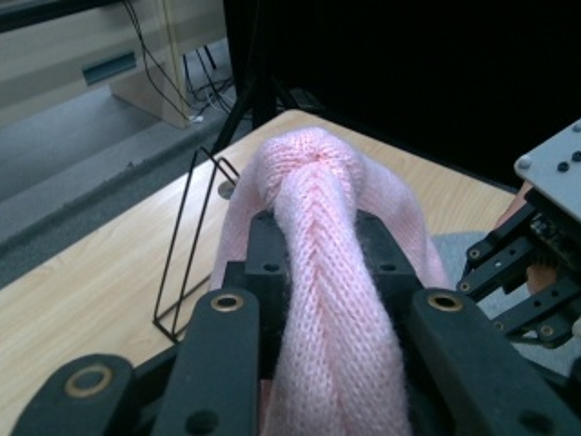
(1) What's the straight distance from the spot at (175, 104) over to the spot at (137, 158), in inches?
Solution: Roughly 12.2in.
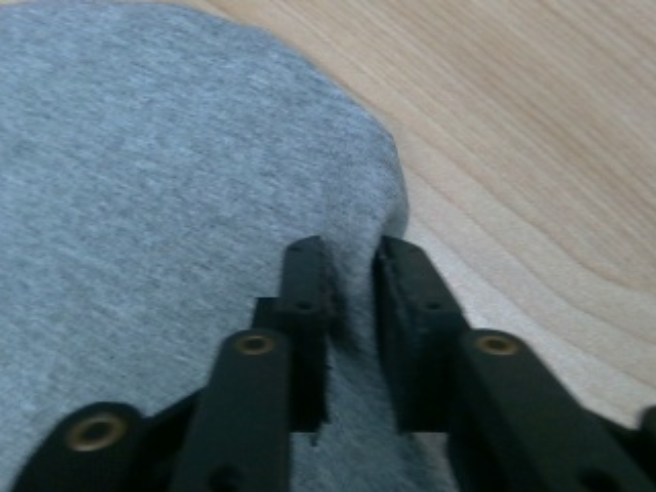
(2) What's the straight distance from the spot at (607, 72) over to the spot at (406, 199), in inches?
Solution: Roughly 2.6in.
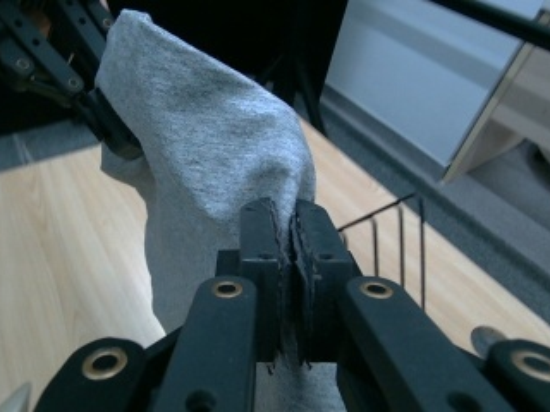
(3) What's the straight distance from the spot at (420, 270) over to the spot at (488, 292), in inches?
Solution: Roughly 3.4in.
